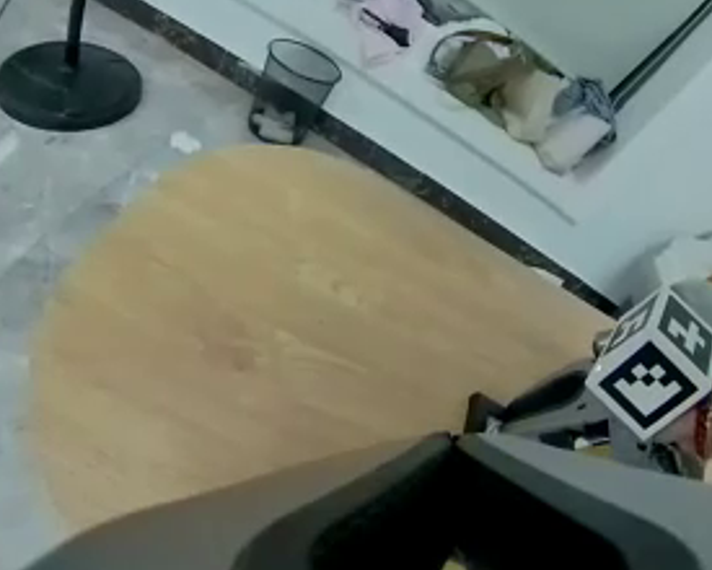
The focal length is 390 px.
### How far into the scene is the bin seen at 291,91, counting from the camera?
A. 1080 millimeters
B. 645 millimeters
A.

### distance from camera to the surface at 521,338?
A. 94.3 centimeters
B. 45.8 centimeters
B.

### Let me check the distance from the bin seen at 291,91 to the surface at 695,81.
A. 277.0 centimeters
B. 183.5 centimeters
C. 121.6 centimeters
C.

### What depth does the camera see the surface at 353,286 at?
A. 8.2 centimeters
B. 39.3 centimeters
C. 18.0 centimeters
B.

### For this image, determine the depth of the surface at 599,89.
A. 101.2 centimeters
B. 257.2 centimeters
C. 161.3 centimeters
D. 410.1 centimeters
A.

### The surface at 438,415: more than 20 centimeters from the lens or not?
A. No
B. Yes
B.

